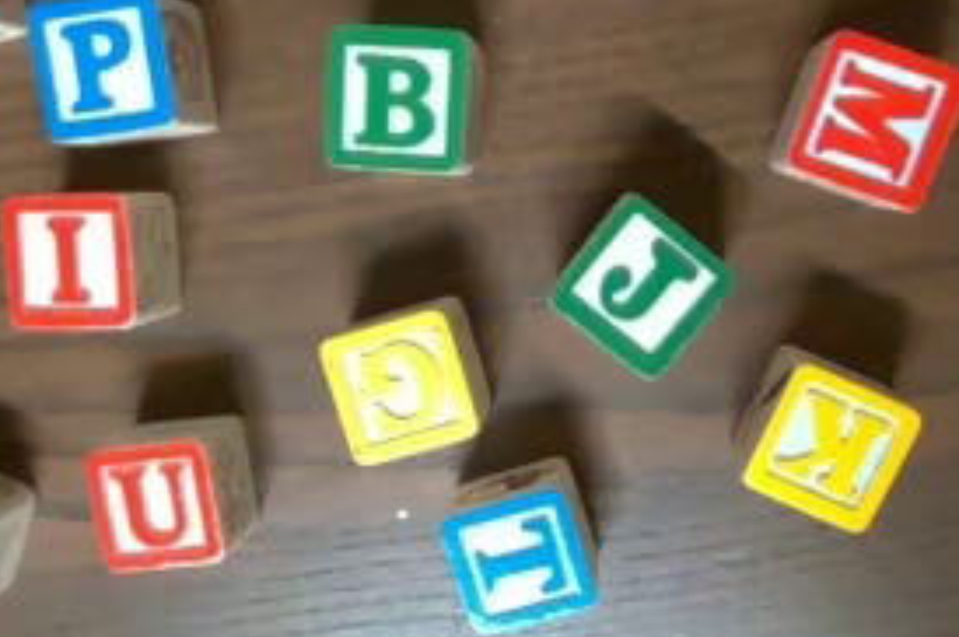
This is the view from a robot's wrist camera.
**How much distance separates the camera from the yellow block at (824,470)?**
0.251 metres

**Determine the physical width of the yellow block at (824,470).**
0.031 metres

